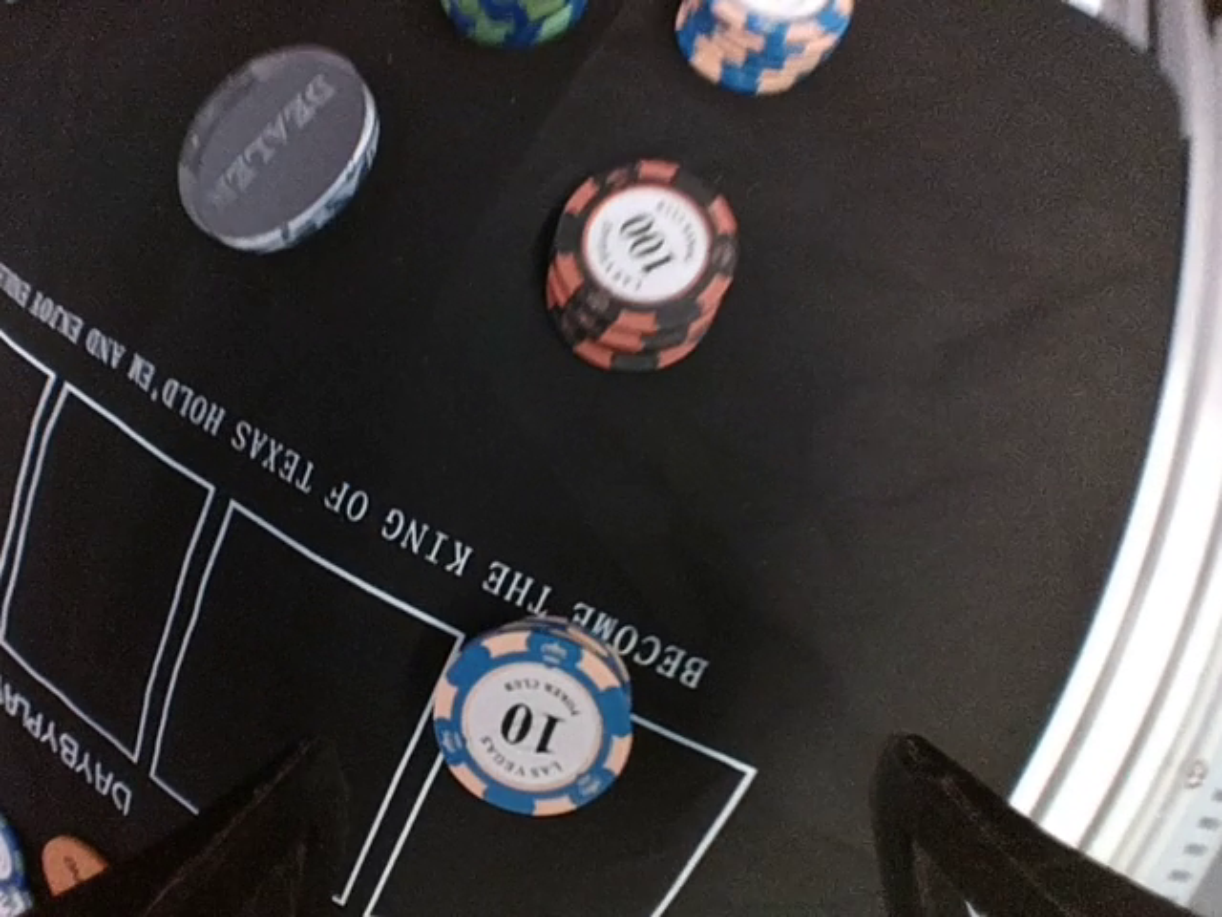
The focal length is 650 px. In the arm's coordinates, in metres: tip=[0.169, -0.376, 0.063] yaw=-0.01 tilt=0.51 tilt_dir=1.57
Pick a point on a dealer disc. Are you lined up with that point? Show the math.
Dealer disc: at (281, 144)
Spot straight below the gripper: (609, 726)
Gap right in the picture ≈ -0.087 m
Gap up in the picture ≈ 0.138 m
Picture right, in the arm's axes = (cos(yaw), sin(yaw)) = (cos(-0.01), sin(-0.01)) = (1.000, -0.010)
Picture up, in the arm's axes = (-sin(yaw), cos(yaw)) = (0.010, 1.000)
Move = gap right · picture right + gap up · picture up = -0.087 · (1.000, -0.010) + 0.138 · (0.010, 1.000) = (-0.086, 0.139) m
New position = tip + move = (0.169, -0.376) + (-0.086, 0.139) = (0.083, -0.237) m
Distance to move = √((-0.086)² + 0.139²) = 0.163 m
Lined up (within 0.02 m)? 0.163 ≥ 0.02, so no
